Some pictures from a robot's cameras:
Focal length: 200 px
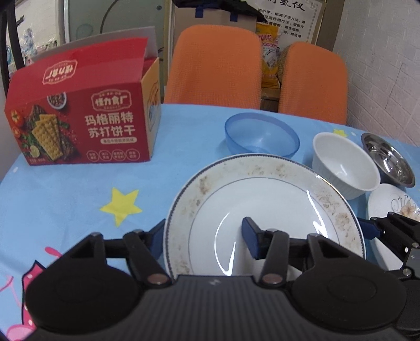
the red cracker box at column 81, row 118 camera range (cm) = 18
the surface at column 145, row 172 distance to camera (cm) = 23
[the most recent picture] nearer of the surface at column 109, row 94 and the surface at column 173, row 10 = surface at column 109, row 94
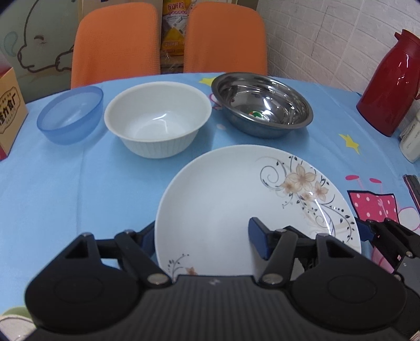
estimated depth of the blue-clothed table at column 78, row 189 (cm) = 16
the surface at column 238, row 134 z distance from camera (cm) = 24
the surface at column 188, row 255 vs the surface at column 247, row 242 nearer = surface at column 188, row 255
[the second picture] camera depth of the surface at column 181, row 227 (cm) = 14
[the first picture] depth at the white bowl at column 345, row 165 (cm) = 26
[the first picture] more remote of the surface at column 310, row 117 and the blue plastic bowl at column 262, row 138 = surface at column 310, row 117
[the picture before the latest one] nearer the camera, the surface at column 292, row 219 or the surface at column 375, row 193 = surface at column 292, row 219
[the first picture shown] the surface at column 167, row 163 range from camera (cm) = 24
